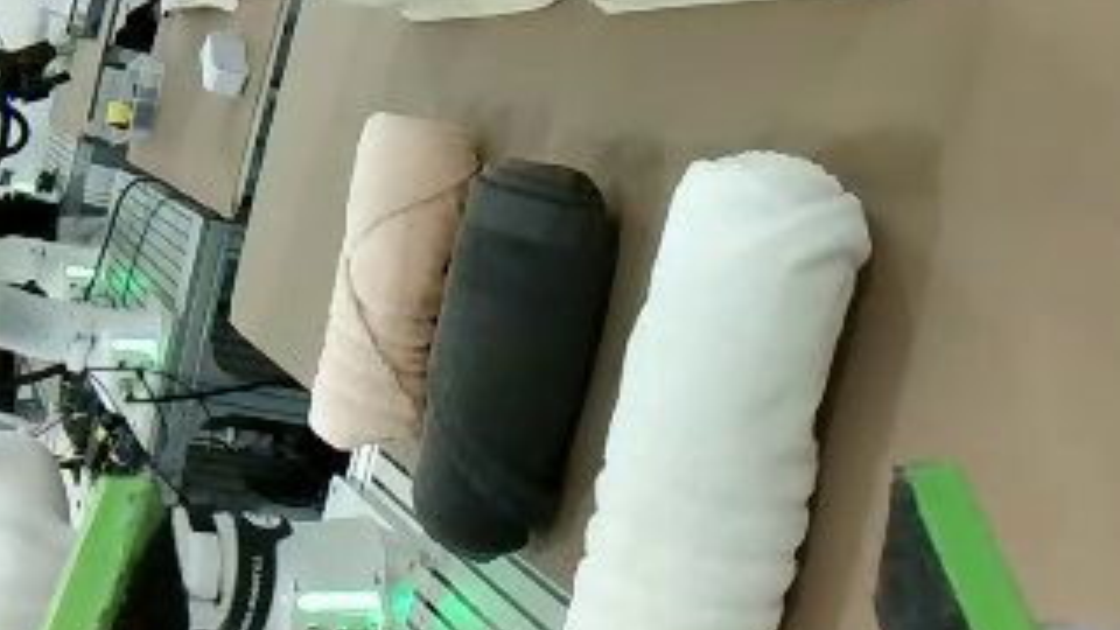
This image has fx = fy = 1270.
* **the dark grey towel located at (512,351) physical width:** 8.3 centimeters
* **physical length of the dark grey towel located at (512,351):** 21.1 centimeters
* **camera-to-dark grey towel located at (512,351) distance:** 63.3 centimeters
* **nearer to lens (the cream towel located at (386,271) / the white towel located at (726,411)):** the white towel
